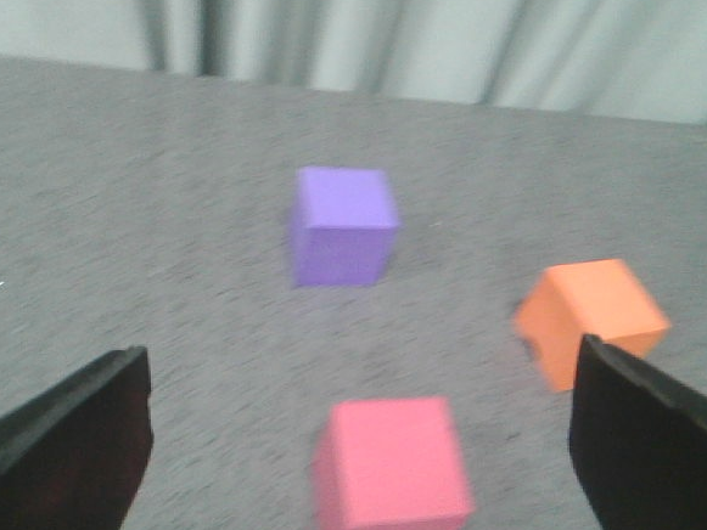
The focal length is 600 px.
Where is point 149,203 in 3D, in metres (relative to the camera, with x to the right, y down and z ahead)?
(-0.155, -0.047, 0.454)

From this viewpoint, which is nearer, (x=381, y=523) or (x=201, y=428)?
(x=381, y=523)

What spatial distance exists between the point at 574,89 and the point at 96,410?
70.2 cm

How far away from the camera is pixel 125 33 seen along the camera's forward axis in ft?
1.806

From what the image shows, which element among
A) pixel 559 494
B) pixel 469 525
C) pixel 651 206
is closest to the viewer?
pixel 469 525

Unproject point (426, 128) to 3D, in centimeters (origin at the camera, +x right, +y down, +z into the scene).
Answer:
(7.5, -14.0, 60.4)

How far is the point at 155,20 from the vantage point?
1.801ft

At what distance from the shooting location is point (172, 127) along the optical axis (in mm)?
524

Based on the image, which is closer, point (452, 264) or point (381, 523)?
point (381, 523)

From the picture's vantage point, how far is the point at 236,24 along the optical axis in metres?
0.573

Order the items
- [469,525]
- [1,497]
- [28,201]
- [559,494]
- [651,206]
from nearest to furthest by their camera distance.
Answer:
1. [1,497]
2. [469,525]
3. [559,494]
4. [28,201]
5. [651,206]

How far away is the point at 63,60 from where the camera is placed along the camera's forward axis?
1.833ft

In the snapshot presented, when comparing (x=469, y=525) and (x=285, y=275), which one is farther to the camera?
(x=285, y=275)

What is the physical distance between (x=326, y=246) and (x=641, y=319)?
209 mm

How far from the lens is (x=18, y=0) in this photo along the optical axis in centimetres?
51.7

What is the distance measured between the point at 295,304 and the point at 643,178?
0.418 metres

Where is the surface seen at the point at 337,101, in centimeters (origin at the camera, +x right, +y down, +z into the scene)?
(-1.6, -16.7, 60.4)

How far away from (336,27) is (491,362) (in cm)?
36.2

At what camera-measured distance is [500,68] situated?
0.659 meters

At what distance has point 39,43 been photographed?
0.545 m

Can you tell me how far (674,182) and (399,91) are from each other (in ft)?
1.007

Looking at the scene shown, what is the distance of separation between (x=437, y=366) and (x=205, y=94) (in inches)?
13.62

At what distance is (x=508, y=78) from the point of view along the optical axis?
0.660 m
